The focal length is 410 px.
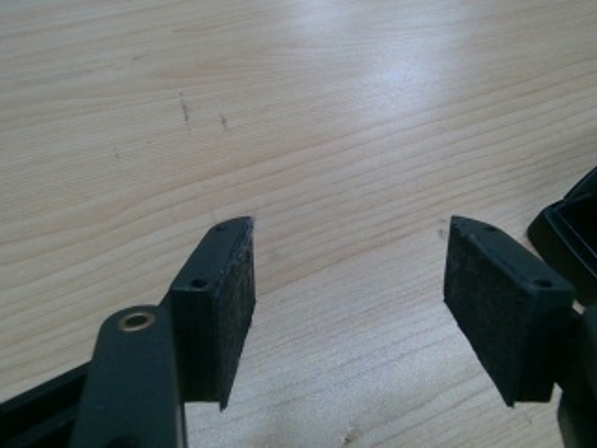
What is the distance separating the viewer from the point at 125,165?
0.743 feet

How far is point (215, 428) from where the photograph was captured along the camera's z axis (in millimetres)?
146

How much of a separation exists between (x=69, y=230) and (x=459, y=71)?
0.832 feet

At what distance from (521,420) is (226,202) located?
0.515 ft

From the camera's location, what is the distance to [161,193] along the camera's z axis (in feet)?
0.700

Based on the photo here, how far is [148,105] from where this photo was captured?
0.257m

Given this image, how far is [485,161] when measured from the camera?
0.219m

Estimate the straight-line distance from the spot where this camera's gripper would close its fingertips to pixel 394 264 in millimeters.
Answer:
77

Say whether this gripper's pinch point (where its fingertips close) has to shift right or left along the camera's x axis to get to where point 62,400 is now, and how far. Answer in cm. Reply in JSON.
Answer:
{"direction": "left", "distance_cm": 5.0}

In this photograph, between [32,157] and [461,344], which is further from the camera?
[32,157]

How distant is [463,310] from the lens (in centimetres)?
9.4

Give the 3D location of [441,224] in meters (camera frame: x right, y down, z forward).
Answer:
(0.069, 0.000, 0.195)

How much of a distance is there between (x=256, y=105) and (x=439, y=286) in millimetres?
155

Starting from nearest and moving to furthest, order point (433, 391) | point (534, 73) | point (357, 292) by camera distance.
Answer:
1. point (433, 391)
2. point (357, 292)
3. point (534, 73)

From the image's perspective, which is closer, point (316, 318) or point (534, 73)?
point (316, 318)

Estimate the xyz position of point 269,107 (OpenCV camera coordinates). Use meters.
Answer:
(-0.018, -0.073, 0.253)

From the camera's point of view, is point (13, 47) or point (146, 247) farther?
point (13, 47)

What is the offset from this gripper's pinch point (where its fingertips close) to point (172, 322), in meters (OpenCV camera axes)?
(-0.034, 0.009, -0.044)

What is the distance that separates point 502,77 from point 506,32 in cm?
5.9

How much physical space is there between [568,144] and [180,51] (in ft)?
0.853

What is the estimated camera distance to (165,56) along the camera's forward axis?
28.9cm

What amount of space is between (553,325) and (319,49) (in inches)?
10.39

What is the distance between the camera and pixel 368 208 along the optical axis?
203mm

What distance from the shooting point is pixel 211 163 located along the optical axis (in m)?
0.225

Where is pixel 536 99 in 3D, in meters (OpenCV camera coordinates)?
(0.149, -0.078, 0.248)

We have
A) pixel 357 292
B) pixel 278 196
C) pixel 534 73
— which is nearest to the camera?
pixel 357 292

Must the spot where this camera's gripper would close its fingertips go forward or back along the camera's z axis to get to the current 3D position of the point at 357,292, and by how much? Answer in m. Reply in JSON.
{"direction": "forward", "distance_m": 0.062}
